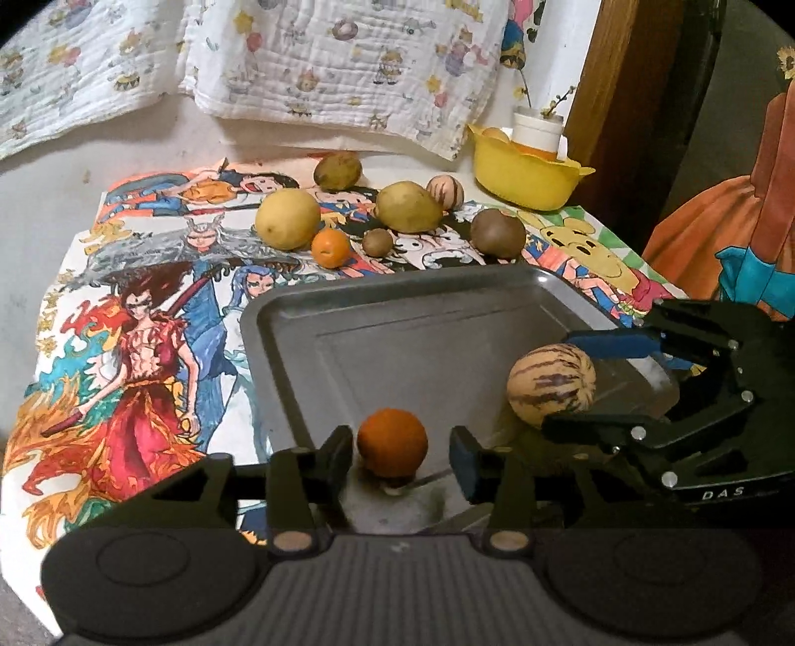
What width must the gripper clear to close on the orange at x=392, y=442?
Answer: 3.4 cm
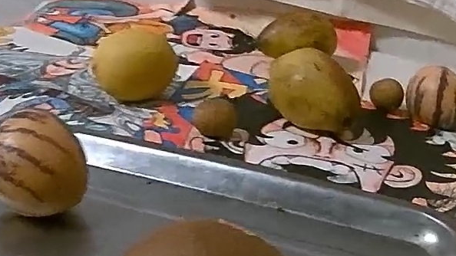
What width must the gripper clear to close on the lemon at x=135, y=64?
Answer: 6.1 cm
